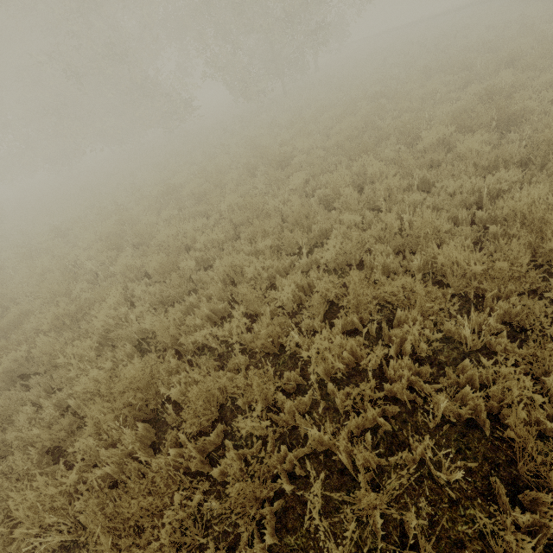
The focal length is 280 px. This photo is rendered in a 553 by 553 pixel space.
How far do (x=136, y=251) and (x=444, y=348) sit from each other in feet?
25.5

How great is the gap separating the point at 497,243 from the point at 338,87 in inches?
640

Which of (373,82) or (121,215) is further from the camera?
(373,82)

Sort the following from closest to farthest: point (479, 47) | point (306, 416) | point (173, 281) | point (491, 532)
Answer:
point (491, 532), point (306, 416), point (173, 281), point (479, 47)

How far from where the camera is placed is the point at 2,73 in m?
21.0

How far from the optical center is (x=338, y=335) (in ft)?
11.7

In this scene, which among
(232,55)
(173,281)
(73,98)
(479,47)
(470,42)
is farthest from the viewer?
(73,98)

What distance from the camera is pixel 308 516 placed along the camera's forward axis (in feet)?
7.45

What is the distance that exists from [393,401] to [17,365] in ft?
21.0

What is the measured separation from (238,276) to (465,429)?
3929 mm

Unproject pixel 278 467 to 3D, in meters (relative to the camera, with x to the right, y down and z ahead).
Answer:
(0.02, 1.82, 2.65)

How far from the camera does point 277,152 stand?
30.9ft

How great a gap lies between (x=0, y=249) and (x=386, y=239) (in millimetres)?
15955

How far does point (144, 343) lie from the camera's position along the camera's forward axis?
4770 millimetres

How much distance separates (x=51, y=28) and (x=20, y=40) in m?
5.37

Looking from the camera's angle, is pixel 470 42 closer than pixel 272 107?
Yes

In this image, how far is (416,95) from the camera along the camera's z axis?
1008 cm

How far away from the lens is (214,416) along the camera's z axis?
11.1ft

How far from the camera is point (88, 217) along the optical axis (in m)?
11.9

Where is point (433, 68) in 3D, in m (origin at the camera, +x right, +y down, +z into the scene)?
(6.71, -8.89, 11.83)

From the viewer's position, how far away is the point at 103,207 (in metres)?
11.6
